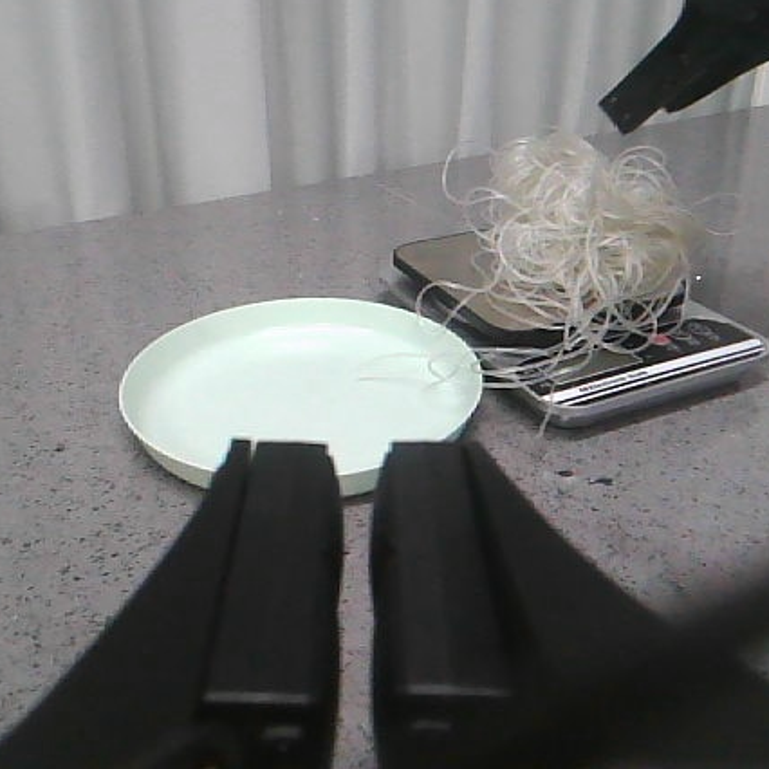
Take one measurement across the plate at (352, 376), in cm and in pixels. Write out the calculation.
Physical size ≈ 18.3 cm
Opposite edges: (122, 382), (475, 404)
Apparent size = √((475 − 122)² + (404 − 382)²) = 354 px
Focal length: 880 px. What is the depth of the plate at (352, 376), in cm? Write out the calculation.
Depth = focal length × physical size ÷ apparent size = 880 × 18.3 ÷ 354 = 45.5 cm
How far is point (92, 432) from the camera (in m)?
0.45
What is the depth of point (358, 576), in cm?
34.7
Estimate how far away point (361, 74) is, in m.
0.84
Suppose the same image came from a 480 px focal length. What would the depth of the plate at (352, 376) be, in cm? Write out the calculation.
Depth = focal length × physical size ÷ apparent size = 480 × 18.3 ÷ 354 = 24.8 cm
